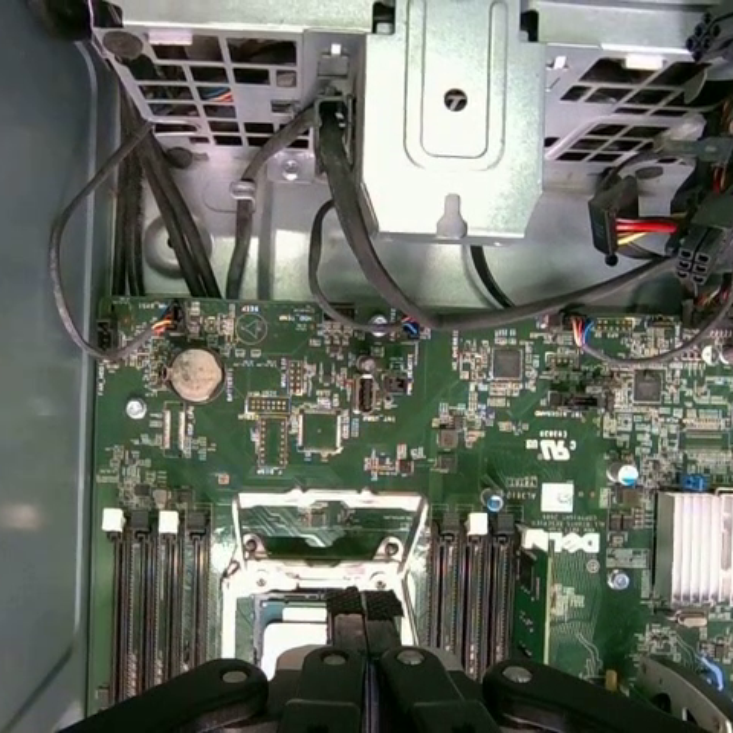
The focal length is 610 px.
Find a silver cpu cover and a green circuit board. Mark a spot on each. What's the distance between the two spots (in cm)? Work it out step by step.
Silver cpu cover: pixel (718, 541), depth ≈ 23.3 cm
Green circuit board: pixel (466, 420), depth ≈ 24.1 cm
Offset in the image plane ≈ 10.8 cm
Depth offset = 24.1 − 23.3 = 0.8 cm
Distance = √(offset in the image plane² + depth offset²) = √(10.8² + 0.8²) = 10.8 cm
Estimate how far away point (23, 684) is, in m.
0.186
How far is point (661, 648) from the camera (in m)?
0.243
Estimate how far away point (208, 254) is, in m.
0.254
